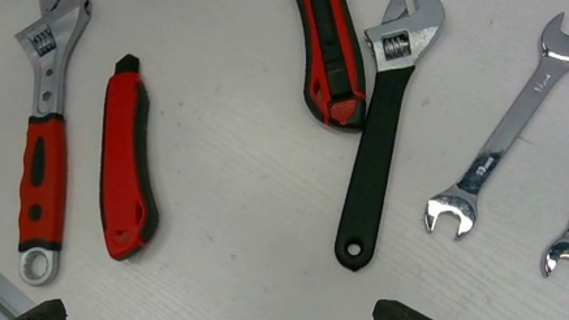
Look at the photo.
To keep a napkin apart from the red-handled wrench seen at (48, 40), which side of the photo, left or right, should it be placed on? -> Right.
Seen from the camera, in which direction would pushing the red-handled wrench seen at (48, 40) sideways first bring it nearer to the black-handled wrench seen at (397, 42): left or right? -> Right.
Would a rule saying the gripper must be to the left of the black-handled wrench seen at (397, 42), in the camera's view, be satisfied? -> Yes.
